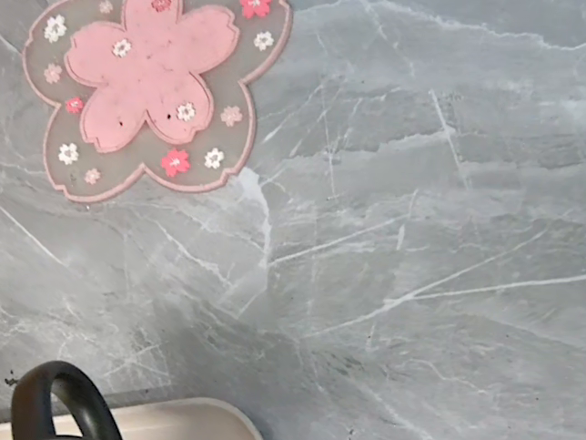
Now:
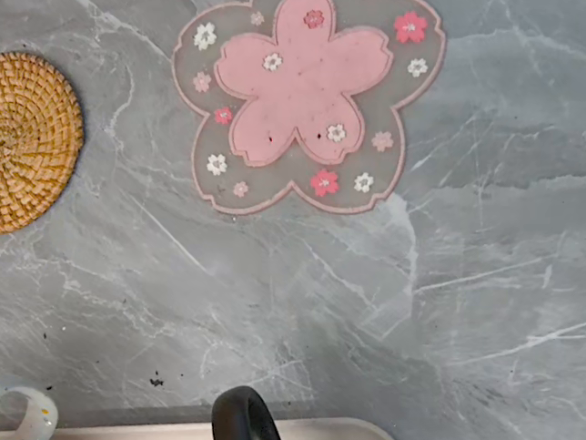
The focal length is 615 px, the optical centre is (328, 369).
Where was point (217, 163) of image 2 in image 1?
[68, 152]
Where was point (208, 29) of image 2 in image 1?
[58, 21]
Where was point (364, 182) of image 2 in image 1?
[214, 158]
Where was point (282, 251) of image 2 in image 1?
[135, 236]
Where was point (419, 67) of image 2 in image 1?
[264, 41]
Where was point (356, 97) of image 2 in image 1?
[204, 75]
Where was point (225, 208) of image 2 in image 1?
[78, 196]
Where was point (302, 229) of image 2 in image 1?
[155, 211]
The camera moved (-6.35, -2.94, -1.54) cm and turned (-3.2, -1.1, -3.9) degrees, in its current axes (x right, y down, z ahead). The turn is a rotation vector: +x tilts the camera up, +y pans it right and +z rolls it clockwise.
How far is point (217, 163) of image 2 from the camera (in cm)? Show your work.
In image 1: (68, 152)
Lens distortion: small, but non-square pixels can throw off triangulation
Depth ≈ 34.5 cm
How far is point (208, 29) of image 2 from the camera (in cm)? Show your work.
In image 1: (58, 21)
Lens distortion: small, but non-square pixels can throw off triangulation
Depth ≈ 35.6 cm
